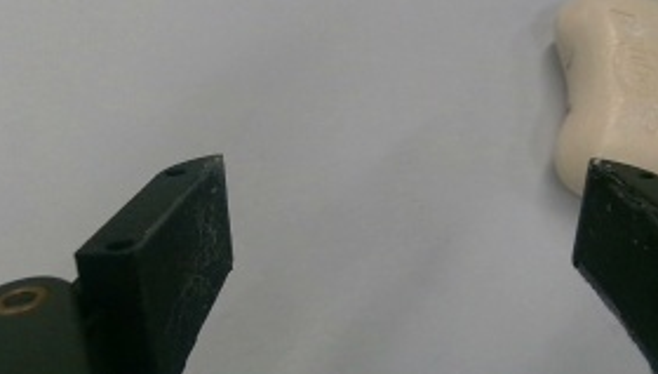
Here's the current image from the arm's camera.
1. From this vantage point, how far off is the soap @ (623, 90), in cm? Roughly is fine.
About 18 cm.
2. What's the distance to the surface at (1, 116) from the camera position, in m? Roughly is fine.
0.23 m or so.
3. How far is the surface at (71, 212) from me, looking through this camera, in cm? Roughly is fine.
It's 21 cm away.
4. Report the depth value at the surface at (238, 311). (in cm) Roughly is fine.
19 cm or so.
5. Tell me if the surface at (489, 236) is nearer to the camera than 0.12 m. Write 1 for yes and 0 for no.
0
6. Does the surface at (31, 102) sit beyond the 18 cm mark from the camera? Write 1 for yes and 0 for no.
1
